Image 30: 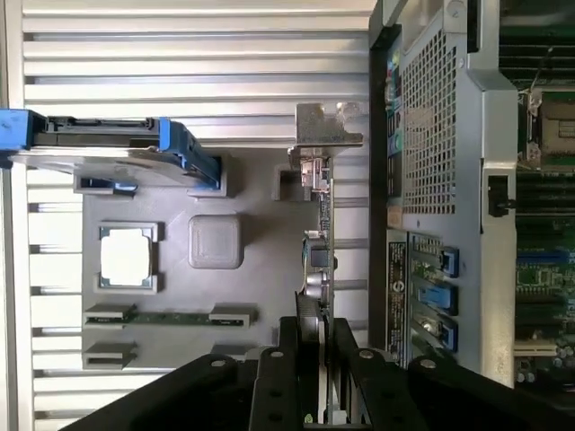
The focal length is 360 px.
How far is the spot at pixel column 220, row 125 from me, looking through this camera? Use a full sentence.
The estimated depth of the spot at pixel column 220, row 125 from the camera is 32.8 cm.
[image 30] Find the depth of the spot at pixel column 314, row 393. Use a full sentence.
Along the camera's viewing axis, the spot at pixel column 314, row 393 is 12.6 cm out.
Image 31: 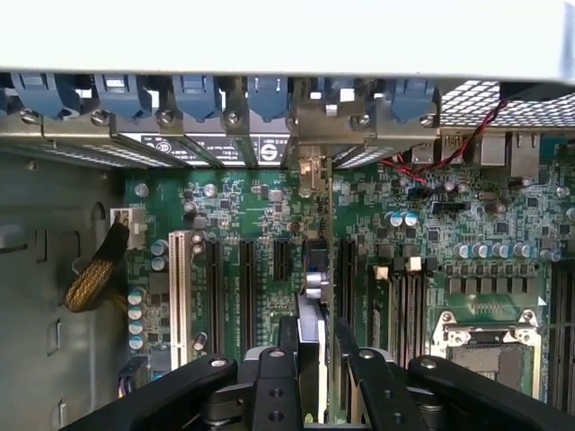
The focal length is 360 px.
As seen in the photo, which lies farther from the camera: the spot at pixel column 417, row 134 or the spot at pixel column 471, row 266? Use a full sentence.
Comparing the spot at pixel column 417, row 134 with the spot at pixel column 471, row 266, the object at greater depth is the spot at pixel column 471, row 266.
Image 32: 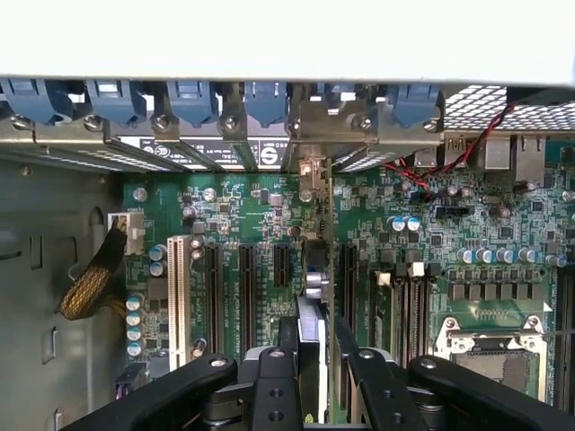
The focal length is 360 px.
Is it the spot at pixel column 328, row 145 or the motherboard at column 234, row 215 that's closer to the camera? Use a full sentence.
Of the spot at pixel column 328, row 145 and the motherboard at column 234, row 215, the lower depth value goes to the spot at pixel column 328, row 145.
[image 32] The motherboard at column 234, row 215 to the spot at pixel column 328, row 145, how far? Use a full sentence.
The Euclidean distance from the motherboard at column 234, row 215 to the spot at pixel column 328, row 145 measures 11.1 cm.
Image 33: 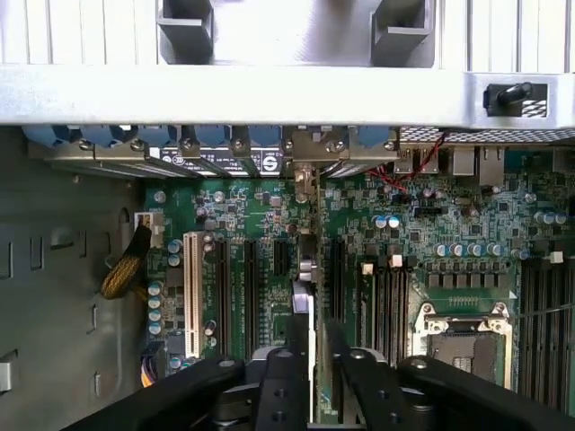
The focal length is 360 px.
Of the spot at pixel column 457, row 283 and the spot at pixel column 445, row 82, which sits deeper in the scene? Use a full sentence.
From the camera's viewpoint, the farther of the spot at pixel column 457, row 283 and the spot at pixel column 445, row 82 is the spot at pixel column 457, row 283.
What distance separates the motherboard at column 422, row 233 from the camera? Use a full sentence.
From the lens, the motherboard at column 422, row 233 is about 25.8 cm away.
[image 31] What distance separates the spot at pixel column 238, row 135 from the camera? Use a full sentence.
The range from the camera to the spot at pixel column 238, row 135 is 11.2 cm.
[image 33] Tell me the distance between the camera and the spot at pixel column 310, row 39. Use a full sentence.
The spot at pixel column 310, row 39 appears at a camera distance of 25.9 cm.
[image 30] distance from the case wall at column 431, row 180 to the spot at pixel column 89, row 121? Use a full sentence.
distance from the case wall at column 431, row 180 to the spot at pixel column 89, row 121 is roughly 19.6 cm
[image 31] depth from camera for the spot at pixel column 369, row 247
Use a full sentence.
The distance from the camera to the spot at pixel column 369, row 247 is 22.5 cm.
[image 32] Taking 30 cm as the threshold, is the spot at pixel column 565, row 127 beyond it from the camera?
No.
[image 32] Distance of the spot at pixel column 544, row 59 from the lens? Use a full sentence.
The spot at pixel column 544, row 59 has a depth from the camera of 6.7 cm.
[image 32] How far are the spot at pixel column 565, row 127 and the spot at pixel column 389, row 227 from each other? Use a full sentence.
As the crow flies, the spot at pixel column 565, row 127 to the spot at pixel column 389, row 227 is 10.1 cm.
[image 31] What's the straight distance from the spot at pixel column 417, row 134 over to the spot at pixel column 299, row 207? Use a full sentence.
The spot at pixel column 417, row 134 and the spot at pixel column 299, row 207 sit about 11.6 cm from each other.
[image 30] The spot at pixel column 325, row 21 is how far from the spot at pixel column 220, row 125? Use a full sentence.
The distance from the spot at pixel column 220, row 125 to the spot at pixel column 325, row 21 is 13.6 cm.
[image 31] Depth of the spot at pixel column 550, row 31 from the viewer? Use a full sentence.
The z-distance from the camera to the spot at pixel column 550, row 31 is 7.1 cm.
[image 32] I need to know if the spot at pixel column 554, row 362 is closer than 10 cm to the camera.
No.
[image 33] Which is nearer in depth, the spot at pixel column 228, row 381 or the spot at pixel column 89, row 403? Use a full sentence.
From the camera's viewpoint, the closer of the spot at pixel column 228, row 381 and the spot at pixel column 89, row 403 is the spot at pixel column 228, row 381.
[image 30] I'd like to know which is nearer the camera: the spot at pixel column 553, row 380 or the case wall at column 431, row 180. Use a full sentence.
The nearer to the camera, of the spot at pixel column 553, row 380 and the case wall at column 431, row 180, is the case wall at column 431, row 180.
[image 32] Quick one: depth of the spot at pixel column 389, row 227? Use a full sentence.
The spot at pixel column 389, row 227 sits 22.1 cm from the camera.
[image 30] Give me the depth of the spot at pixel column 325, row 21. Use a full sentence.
Looking through the camera, the spot at pixel column 325, row 21 is about 32.4 cm away.
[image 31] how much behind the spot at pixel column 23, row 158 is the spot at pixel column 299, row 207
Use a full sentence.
The camera's distance to the spot at pixel column 299, row 207 is greater than its distance to the spot at pixel column 23, row 158 by 8.5 cm.
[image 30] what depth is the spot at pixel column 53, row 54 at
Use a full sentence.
The z-distance from the camera to the spot at pixel column 53, row 54 is 32.6 cm.
